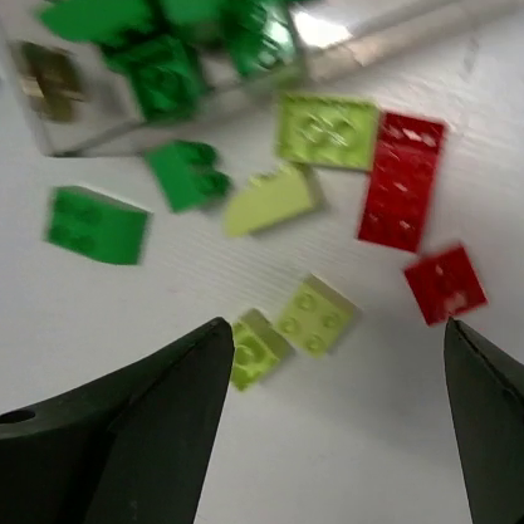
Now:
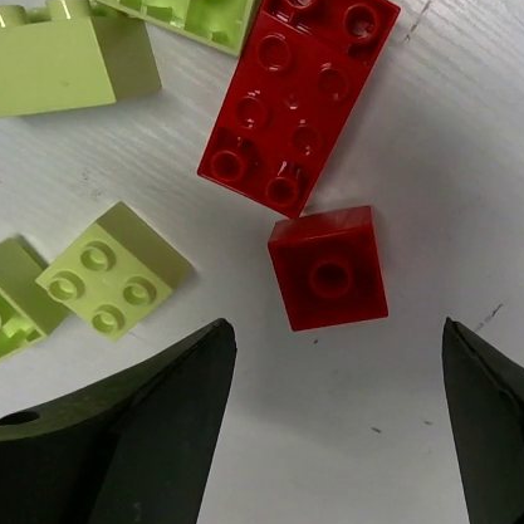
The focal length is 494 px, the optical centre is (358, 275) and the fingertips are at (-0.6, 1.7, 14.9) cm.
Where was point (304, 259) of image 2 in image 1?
[426, 276]
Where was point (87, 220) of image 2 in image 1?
[293, 288]
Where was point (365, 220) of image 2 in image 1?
[458, 246]
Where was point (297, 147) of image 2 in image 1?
[408, 210]
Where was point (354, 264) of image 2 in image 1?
[458, 273]
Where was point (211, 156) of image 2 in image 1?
[361, 226]
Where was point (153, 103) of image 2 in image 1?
[324, 212]
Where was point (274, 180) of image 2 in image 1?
[399, 232]
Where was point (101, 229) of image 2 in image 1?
[305, 285]
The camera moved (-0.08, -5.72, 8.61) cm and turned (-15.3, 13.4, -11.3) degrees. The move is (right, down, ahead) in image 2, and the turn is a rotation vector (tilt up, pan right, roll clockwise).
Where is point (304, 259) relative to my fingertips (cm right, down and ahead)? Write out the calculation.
Match in image 1: (426, 276)
Lens distortion: small
Without the rotation = (426, 276) rotated by (15.3, -13.4, 11.3) degrees = (322, 144)
Parallax in y = 144 − 259 = -115 px
Pixels from centre = 144 − 275 = -131 px
Depth = (focal length × move down − pixels from centre × move ahead) / parallax = (494 × (-5.72) − (-131) × 8.61) / (-115) = (-2825.68 − (-1127.91)) / (-115) = -1697.77 / (-115) = 14.8 cm
Right of the camera = (x − centre x) × depth / focal length = (304 − 358) × 14.8 / 494 = -1.6 cm
Down from the camera = (y − centre y) × depth / focal length = (259 − 275) × 14.8 / 494 = -0.5 cm
Offset = (right, down, depth) − fingertips = (-1.6, -0.5, 14.8) − (-0.6, 1.7, 14.9) = (-1.0, -2.2, -0.1) cm
Would the fingertips close on that exact spot? no
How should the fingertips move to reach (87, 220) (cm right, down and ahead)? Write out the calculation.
Match in image 1: (293, 288)
Lens distortion: small
Without the rotation = (293, 288) rotated by (15.3, -13.4, 11.3) degrees = (177, 124)
Parallax in y = 124 − 220 = -96 px
Pixels from centre = 124 − 275 = -151 px
Depth = (focal length × move down − pixels from centre × move ahead) / parallax = (494 × (-5.72) − (-151) × 8.61) / (-96) = (-2825.68 − (-1300.11)) / (-96) = -1525.57 / (-96) = 15.9 cm
Right of the camera = (x − centre x) × depth / focal length = (87 − 358) × 15.9 / 494 = -8.7 cm
Down from the camera = (y − centre y) × depth / focal length = (220 − 275) × 15.9 / 494 = -1.8 cm
Offset = (right, down, depth) − fingertips = (-8.7, -1.8, 15.9) − (-0.6, 1.7, 14.9) = (-8.1, -3.5, 1.0) cm
Would the fingertips close on that exact spot? no
